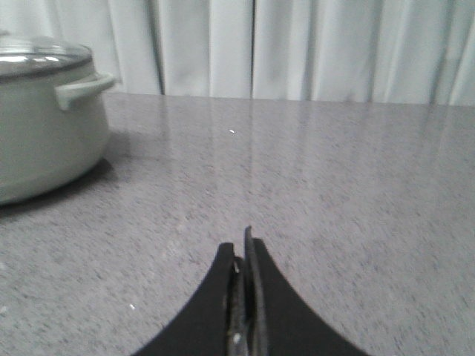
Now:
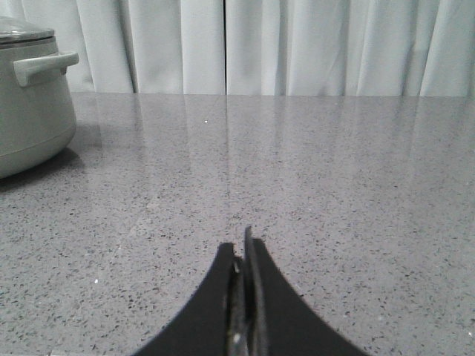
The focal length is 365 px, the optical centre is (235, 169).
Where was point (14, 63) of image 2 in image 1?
[56, 89]
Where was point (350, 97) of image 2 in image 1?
[377, 104]
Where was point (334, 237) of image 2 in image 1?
[354, 272]
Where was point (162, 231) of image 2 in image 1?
[192, 257]
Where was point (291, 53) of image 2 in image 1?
[318, 59]
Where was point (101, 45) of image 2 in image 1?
[131, 48]
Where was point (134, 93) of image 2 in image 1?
[162, 95]
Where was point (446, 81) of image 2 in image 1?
out of view
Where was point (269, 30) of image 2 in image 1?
[297, 35]
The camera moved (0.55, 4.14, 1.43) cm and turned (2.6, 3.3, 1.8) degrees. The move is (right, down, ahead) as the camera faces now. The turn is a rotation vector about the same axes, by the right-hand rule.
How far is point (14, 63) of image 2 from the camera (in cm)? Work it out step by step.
Match in image 1: (56, 89)
Lens distortion: small
Without the rotation = (56, 89) rotated by (-2.6, -3.3, -1.8) degrees = (29, 110)
Disparity in y = 110 - 63 = 47 px
Pixels from centre = 110 - 169 = -59 px
Depth = (focal length · move down - pixels from centre · move ahead) / disparity = (365 · 4.14 - (-59) · 1.43) / 47 = (1511.1 - (-84.37)) / 47 = 1595.47 / 47 = 33.9 cm
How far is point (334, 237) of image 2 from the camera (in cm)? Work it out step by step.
Match in image 1: (354, 272)
Lens distortion: small
Without the rotation = (354, 272) rotated by (-2.6, -3.3, -1.8) degrees = (336, 285)
Disparity in y = 285 - 237 = 48 px
Pixels from centre = 285 - 169 = 116 px
Depth = (focal length · move down - pixels from centre · move ahead) / disparity = (365 · 4.14 - 116 · 1.43) / 48 = (1511.1 - 165.88) / 48 = 1345.22 / 48 = 28.0 cm
